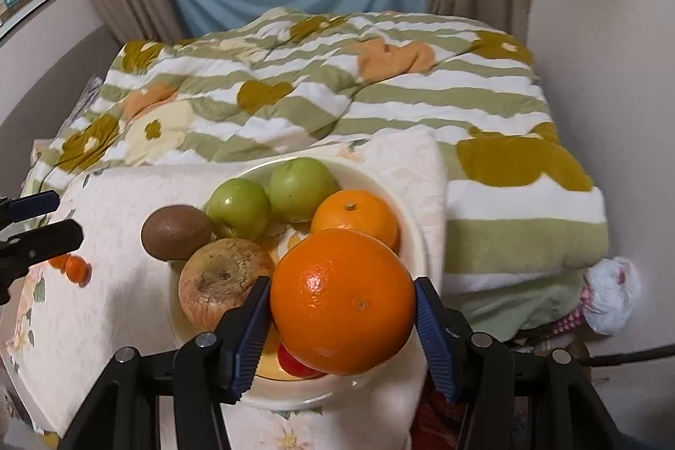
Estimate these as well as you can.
(1) At a constant speed, which of the kiwi or the large orange at pixel 342,301 would the camera reach later if heading straight for it?
Solution: the kiwi
(2) If the blemished apple tows the large orange at pixel 342,301 behind it, which way is the pair heading in the image, right or left?
Solution: left
(3) After a 180-degree roll of the camera about its lens axis, is the blemished apple pictured to the left or right of the large orange at pixel 342,301?
Solution: right
